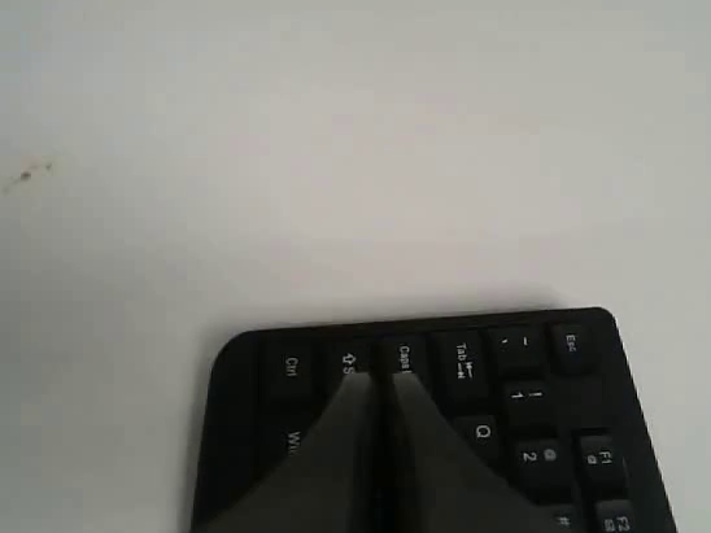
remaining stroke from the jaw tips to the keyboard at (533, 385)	8.2 centimetres
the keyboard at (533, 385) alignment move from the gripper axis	5.2 centimetres to the right, then 3.4 centimetres down
